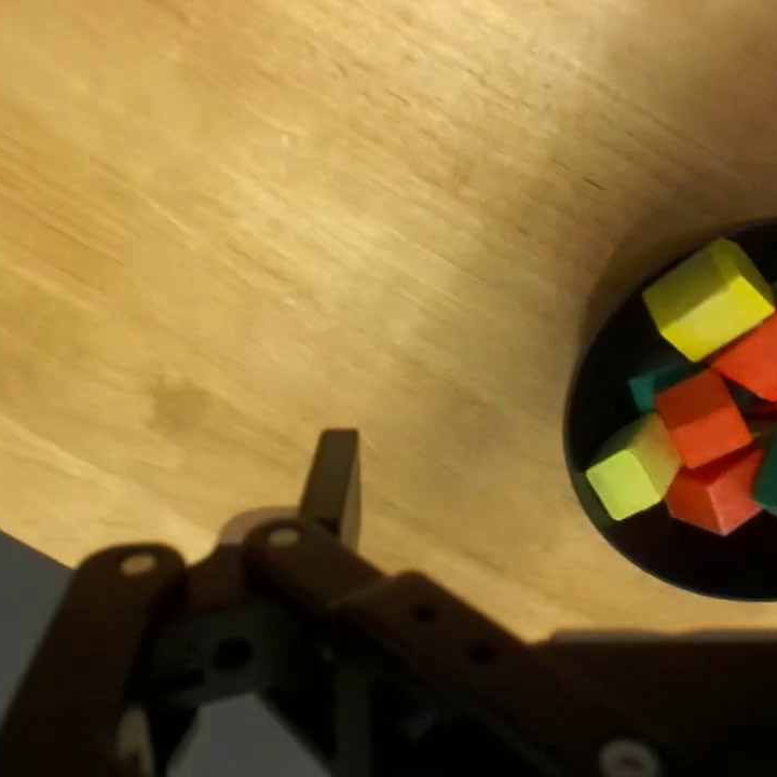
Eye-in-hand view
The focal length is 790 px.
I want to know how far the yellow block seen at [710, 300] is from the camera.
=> 32.2 centimetres
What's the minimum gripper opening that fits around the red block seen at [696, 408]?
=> 2.9 centimetres
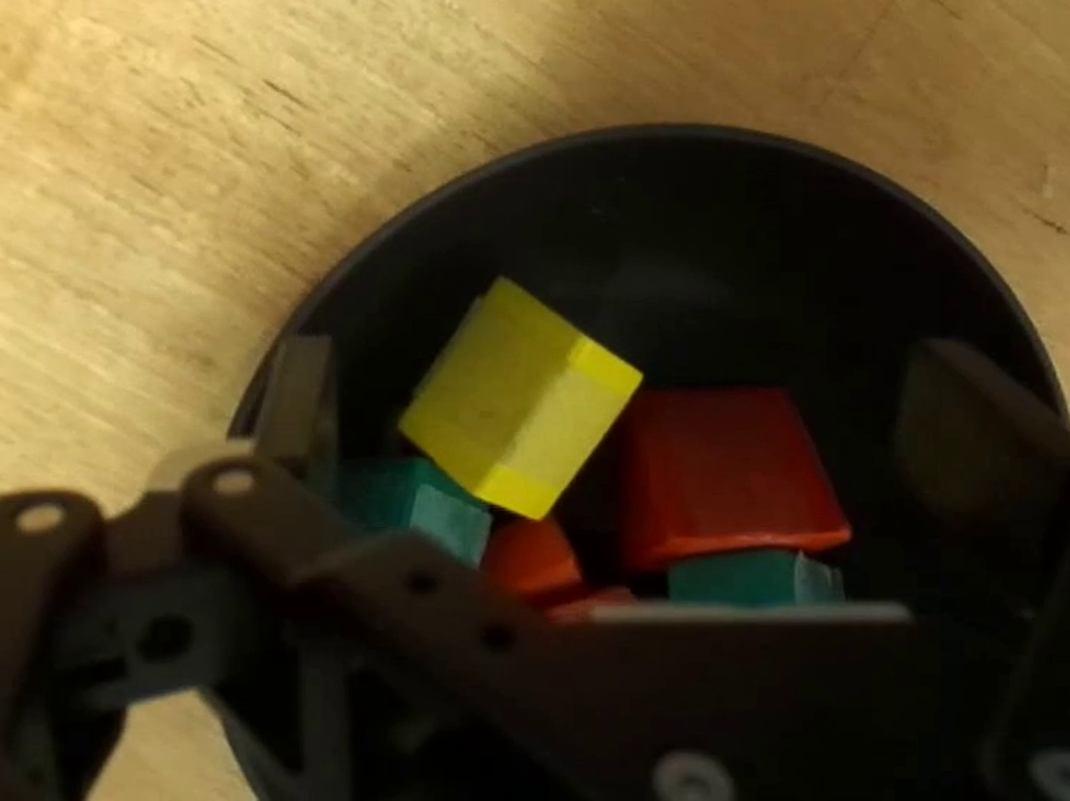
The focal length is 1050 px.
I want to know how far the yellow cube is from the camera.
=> 21.8 centimetres
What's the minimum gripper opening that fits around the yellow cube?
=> 3.8 centimetres
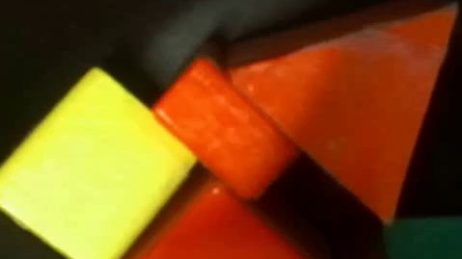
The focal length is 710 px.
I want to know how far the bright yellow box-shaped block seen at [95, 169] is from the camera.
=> 14.4 centimetres
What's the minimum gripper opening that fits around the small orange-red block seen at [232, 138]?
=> 1.5 centimetres
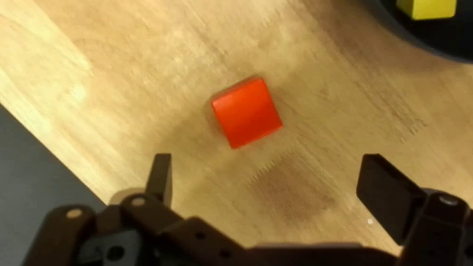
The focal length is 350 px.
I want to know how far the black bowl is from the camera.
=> 21.2 centimetres
